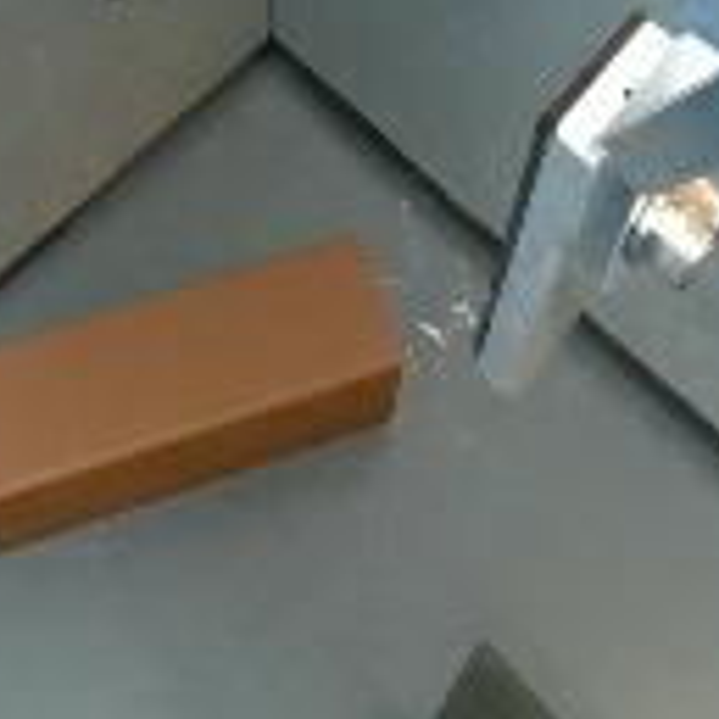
Between the point at column 392, row 197 and the point at column 253, row 582, the one lying at greater depth is the point at column 392, row 197.
The point at column 264, row 370 lies at a distance from the point at column 392, row 197 of about 10.6 centimetres.
The estimated depth of the point at column 576, row 387 from the camera is 34.6 centimetres.
